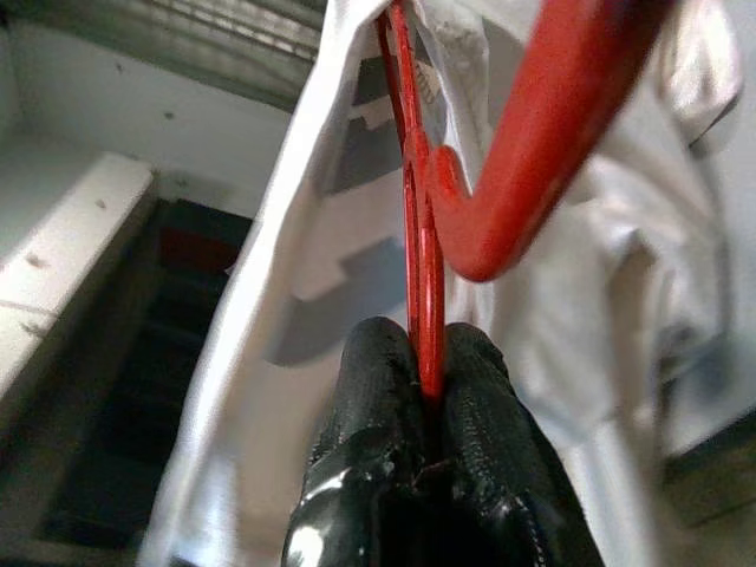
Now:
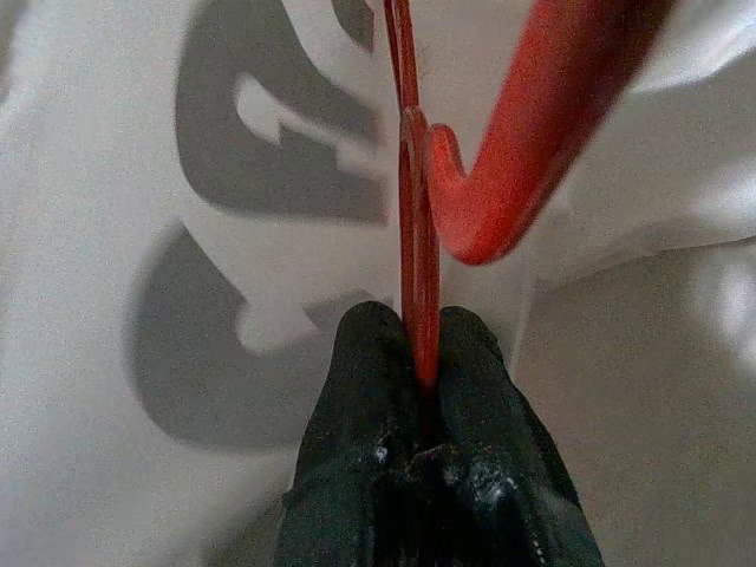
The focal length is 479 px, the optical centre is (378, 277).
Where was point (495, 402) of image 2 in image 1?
on the gripper
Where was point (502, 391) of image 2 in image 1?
on the gripper
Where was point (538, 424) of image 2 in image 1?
on the gripper
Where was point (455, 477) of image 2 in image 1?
on the gripper
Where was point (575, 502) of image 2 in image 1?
on the gripper
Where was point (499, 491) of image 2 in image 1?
on the gripper
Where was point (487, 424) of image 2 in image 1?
on the gripper
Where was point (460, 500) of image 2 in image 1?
on the gripper
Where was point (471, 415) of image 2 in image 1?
on the gripper
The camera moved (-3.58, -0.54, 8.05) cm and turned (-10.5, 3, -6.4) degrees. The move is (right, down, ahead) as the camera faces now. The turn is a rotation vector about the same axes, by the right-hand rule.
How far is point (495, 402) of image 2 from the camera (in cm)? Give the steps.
Same point in image 1: it moves with the camera, so can't triangulate
Depth ~ 6.4 cm
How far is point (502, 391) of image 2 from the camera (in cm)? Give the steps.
Same point in image 1: it moves with the camera, so can't triangulate
Depth ~ 6.6 cm
